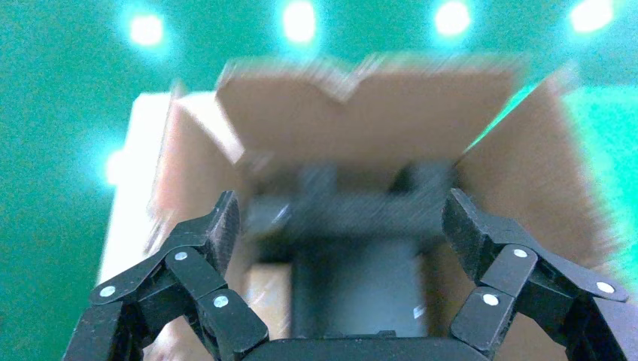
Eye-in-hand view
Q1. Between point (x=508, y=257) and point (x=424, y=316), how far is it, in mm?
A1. Estimated: 341mm.

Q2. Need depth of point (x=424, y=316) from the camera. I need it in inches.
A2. The camera is 16.0in from point (x=424, y=316).

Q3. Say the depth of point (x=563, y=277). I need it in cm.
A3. Close to 9.8cm.

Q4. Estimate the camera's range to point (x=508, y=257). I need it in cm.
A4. The depth is 10.4cm.

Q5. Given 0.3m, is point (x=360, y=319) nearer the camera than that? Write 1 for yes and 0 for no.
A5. 0

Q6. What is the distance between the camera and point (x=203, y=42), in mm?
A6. Estimated at 474mm.

